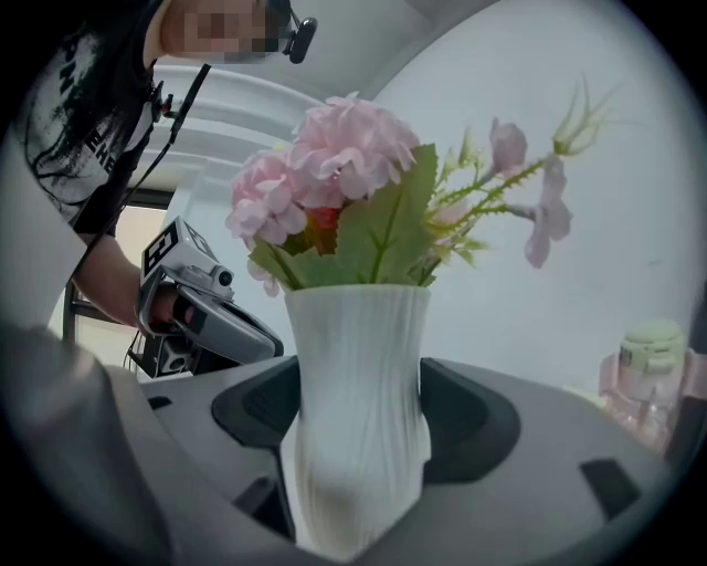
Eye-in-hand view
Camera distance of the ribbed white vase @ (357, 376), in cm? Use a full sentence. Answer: In camera coordinates, the ribbed white vase @ (357, 376) has a depth of 6.4 cm.
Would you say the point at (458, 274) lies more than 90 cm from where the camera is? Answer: Nope
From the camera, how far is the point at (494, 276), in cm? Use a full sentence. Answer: The depth of the point at (494, 276) is 35.8 cm.
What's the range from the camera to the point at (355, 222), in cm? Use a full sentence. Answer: The point at (355, 222) sits 6.4 cm from the camera.
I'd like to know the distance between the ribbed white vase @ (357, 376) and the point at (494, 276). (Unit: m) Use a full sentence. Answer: As the crow flies, the ribbed white vase @ (357, 376) to the point at (494, 276) is 0.460 m.
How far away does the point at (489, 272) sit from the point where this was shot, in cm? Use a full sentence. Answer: The point at (489, 272) has a depth from the camera of 36.8 cm.
